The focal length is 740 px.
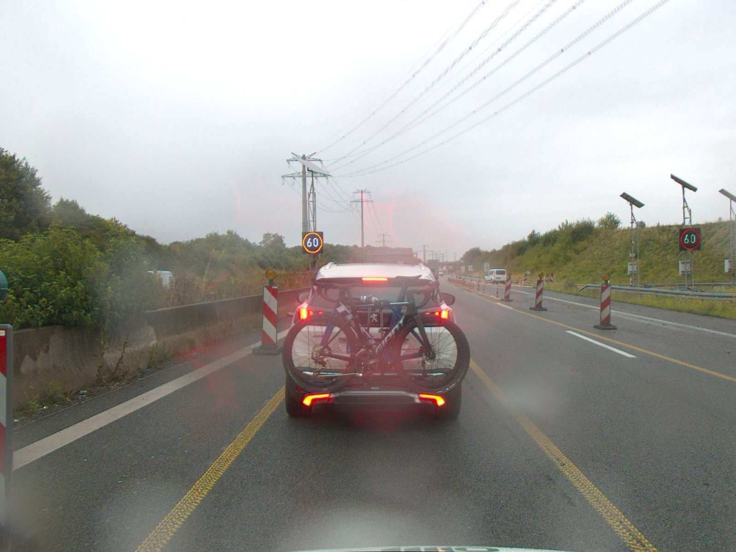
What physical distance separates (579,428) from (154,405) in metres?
4.60

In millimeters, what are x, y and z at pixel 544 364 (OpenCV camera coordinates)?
(2945, 1397, 12251)

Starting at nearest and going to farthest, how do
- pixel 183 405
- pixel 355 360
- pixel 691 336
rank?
1. pixel 355 360
2. pixel 183 405
3. pixel 691 336

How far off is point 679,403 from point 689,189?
34422mm

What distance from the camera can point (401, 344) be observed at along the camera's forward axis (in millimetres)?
6543

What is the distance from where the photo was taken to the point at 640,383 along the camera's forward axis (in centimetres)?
1015

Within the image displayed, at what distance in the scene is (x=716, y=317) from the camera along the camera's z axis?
81.7 ft

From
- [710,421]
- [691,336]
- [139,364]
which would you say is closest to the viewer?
[710,421]

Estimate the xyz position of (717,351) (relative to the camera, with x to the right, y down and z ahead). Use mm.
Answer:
(6824, 1410, 14240)

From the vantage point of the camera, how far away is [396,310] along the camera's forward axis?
6.61 metres

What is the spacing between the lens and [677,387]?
9625mm

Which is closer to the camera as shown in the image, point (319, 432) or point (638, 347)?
point (319, 432)

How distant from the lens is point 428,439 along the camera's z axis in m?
6.38

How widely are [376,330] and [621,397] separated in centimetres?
361

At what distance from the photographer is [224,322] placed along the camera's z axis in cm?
1643

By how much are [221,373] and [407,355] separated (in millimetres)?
4815

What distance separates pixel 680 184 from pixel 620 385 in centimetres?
3333

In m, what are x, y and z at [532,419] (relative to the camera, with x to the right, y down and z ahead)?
(1.71, 1.42, 7.66)

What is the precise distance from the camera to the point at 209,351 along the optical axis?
1379 cm

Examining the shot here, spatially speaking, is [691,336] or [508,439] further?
[691,336]

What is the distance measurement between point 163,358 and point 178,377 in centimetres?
163

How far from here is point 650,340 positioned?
1682 cm

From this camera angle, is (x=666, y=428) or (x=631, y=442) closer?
(x=631, y=442)
